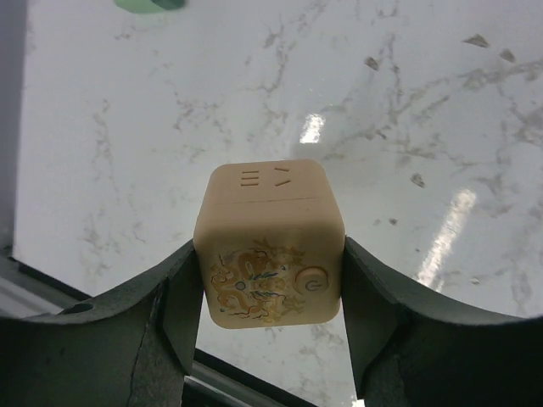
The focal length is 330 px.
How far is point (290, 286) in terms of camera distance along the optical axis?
129 mm

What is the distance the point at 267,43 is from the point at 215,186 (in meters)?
0.142

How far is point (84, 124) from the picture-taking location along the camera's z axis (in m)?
0.293

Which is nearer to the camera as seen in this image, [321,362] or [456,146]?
[456,146]

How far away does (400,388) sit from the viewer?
7.7cm

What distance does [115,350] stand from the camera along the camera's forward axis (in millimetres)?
65

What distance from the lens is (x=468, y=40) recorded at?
0.202m

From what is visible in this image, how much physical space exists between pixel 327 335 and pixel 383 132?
16.8 centimetres

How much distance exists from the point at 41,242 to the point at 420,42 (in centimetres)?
38.6

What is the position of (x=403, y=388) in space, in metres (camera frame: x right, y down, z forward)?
(0.029, 0.042, 0.076)

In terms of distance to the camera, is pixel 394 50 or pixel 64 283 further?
pixel 64 283

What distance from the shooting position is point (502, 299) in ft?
0.759

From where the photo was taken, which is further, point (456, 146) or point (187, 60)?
point (187, 60)

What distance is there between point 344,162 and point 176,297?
0.555 feet

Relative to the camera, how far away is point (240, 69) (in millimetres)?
244

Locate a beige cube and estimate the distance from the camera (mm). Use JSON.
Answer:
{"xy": [268, 212], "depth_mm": 122}

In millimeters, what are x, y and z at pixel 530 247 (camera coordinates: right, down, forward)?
(169, 28, 219)

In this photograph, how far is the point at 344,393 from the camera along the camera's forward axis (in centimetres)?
28.4
